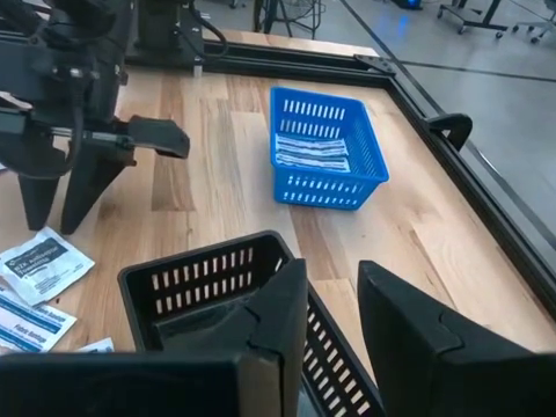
Question: Need depth of the point at (93, 153) from the camera. Give it in centimeters.
Answer: 29.8

Question: What's the spatial distance between the point at (93, 153) and the point at (338, 351), in centimeters?
Answer: 23.3

Question: Please tell me the depth of the point at (370, 226) as seen from the camera. Give it in centimeters.
Answer: 38.5

Question: the depth at the point at (338, 351), in centimeters?
Answer: 22.7

Question: Distance, the point at (478, 130) to the point at (394, 258), in centimeters?
Answer: 273.3

Question: What's the depth of the point at (417, 294) in this frame, in centimeters?
Answer: 7.9

Question: Guess how far the point at (394, 258) is from the lens. Give it in centimeters.
Answer: 35.7

Question: Determine whether the point at (478, 130) is located at a distance greater than 480 cm from the camera. Yes or no?
Answer: No.

